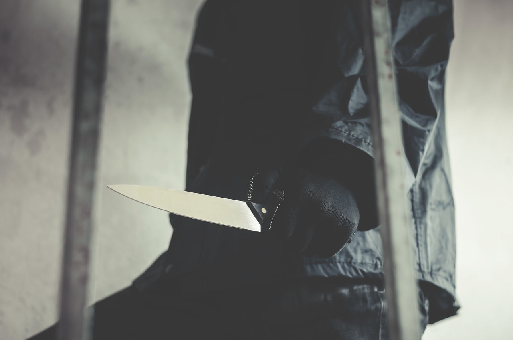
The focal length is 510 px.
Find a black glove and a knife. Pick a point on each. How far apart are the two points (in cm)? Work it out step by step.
Black glove: at (309, 209), depth ≈ 61.0 cm
Knife: at (205, 206), depth ≈ 59.9 cm
Offset in the image plane ≈ 12.4 cm
Depth offset = 61.0 − 59.9 = 1.1 cm
Total distance = √(offset in the image plane² + depth offset²) = √(12.4² + 1.1²) = 12.4 cm
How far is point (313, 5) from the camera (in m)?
0.80
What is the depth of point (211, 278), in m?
0.74
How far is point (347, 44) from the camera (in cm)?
70.2
